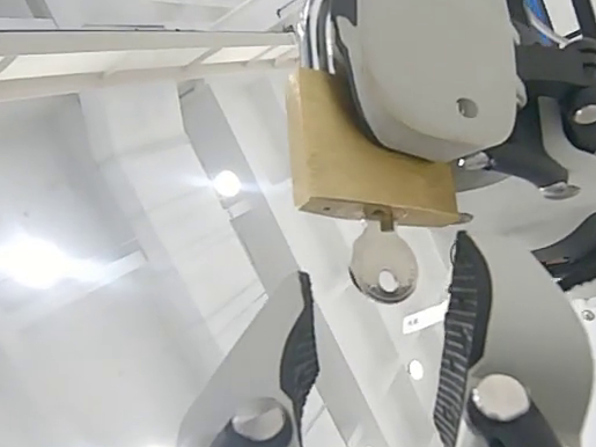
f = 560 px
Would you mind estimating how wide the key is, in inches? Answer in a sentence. A grasp on the key requires a jaw opening of about 0.7 inches.
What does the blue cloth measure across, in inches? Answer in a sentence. I can't tell, because I don't see any blue cloth.
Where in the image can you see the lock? [361, 156]
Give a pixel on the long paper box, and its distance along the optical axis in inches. I don't see any long paper box in this image.
